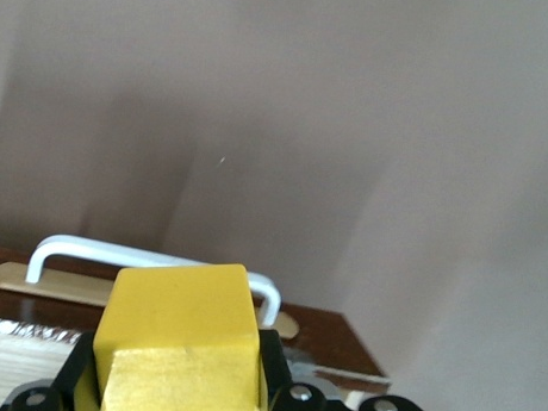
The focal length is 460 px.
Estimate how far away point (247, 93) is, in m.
0.404
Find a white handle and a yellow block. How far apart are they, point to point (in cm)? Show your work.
White handle: pixel (62, 244), depth ≈ 27.8 cm
Yellow block: pixel (176, 346), depth ≈ 13.4 cm
Difference across the image ≈ 8.0 cm
Depth difference = 27.8 - 13.4 = 14.4 cm
Straight-line distance = √(difference across the image² + depth difference²) = √(8.0² + 14.4²) = 16.5 cm
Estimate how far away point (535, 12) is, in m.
0.406
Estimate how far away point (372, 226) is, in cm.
47.3
